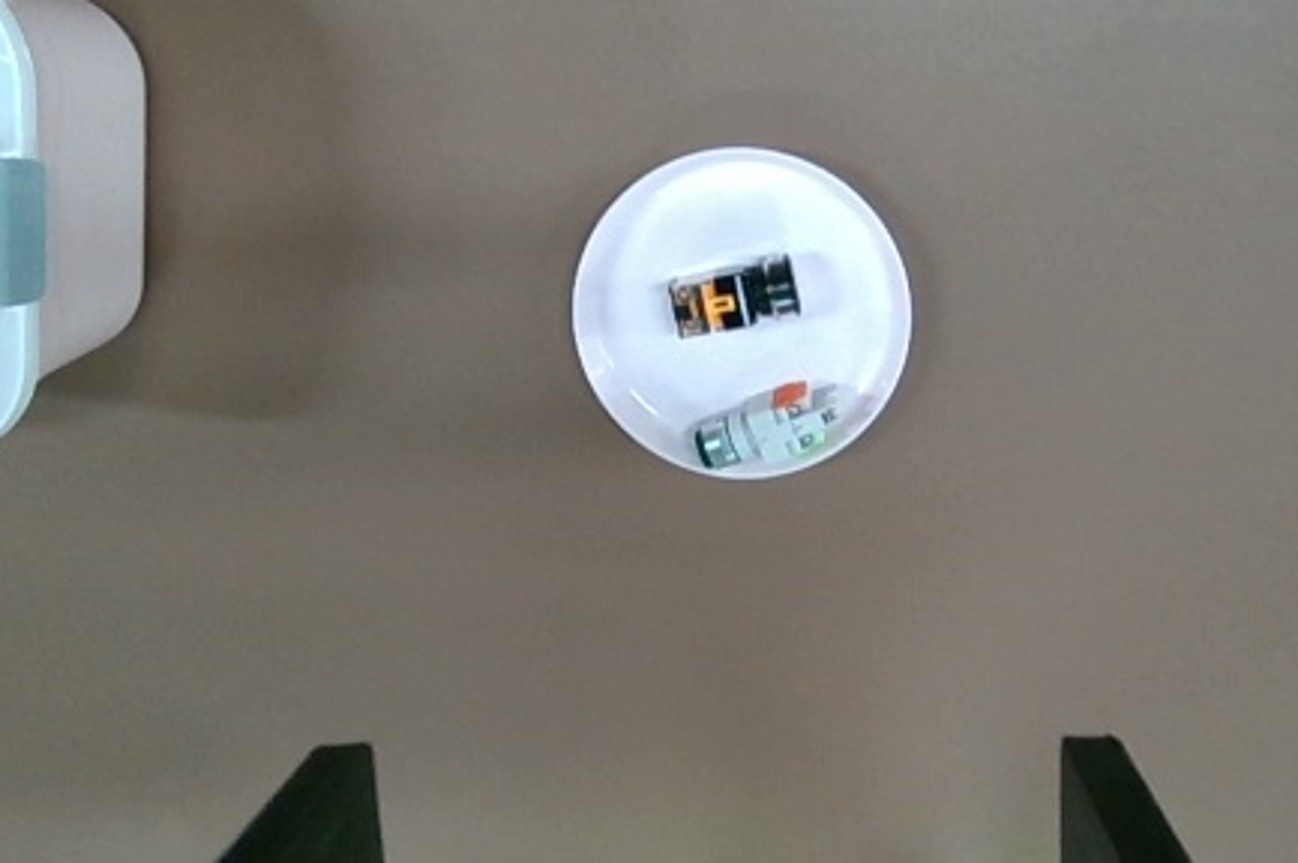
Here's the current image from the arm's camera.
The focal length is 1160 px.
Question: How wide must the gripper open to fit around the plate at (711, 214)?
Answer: ~18.4cm

